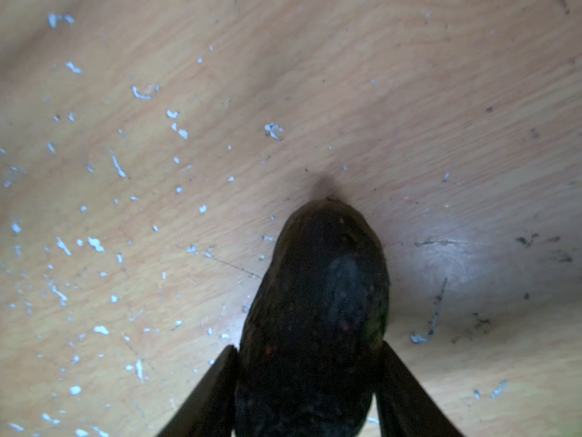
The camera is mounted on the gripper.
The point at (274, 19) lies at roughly 111 millimetres from the camera.
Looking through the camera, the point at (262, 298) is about 79 millimetres away.
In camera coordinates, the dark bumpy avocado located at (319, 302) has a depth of 72 millimetres.
